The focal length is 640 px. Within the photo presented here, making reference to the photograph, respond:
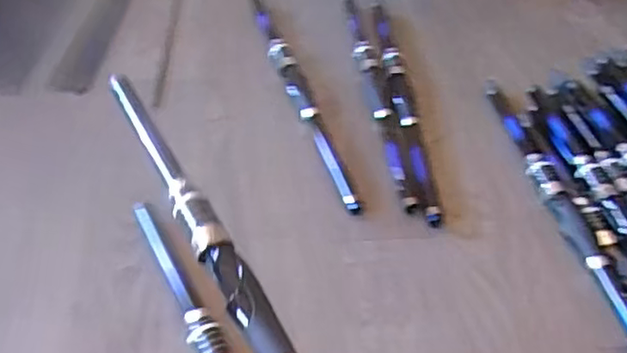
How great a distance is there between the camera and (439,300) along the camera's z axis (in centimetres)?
65.5

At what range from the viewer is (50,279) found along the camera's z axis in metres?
0.62

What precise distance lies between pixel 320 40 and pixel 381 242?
41.2cm

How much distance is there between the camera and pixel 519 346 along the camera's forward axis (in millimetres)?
619

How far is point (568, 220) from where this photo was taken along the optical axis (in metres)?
0.74

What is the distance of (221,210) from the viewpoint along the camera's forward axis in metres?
0.71

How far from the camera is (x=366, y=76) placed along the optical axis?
924mm

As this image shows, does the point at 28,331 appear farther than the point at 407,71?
No

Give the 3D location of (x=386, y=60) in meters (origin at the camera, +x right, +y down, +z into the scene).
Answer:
(0.108, -0.172, 0.953)

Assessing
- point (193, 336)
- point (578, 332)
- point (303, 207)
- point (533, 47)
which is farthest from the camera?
point (533, 47)

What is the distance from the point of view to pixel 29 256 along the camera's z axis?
2.110 ft

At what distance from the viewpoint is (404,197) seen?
744 millimetres

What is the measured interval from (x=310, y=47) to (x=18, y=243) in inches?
20.15

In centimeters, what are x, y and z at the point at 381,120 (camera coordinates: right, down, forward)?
(9.0, -7.4, 85.3)

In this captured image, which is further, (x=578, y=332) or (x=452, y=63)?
(x=452, y=63)

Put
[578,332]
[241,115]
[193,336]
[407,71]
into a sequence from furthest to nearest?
1. [407,71]
2. [241,115]
3. [578,332]
4. [193,336]

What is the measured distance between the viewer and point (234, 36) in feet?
3.32

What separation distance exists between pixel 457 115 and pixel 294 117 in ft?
0.75

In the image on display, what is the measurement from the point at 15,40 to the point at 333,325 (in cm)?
63.6

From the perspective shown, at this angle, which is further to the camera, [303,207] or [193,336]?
[303,207]

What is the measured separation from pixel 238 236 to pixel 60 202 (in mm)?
204

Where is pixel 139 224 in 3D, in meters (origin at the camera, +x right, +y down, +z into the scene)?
(-0.182, 0.050, 0.672)

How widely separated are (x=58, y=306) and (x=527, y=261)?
1.583ft
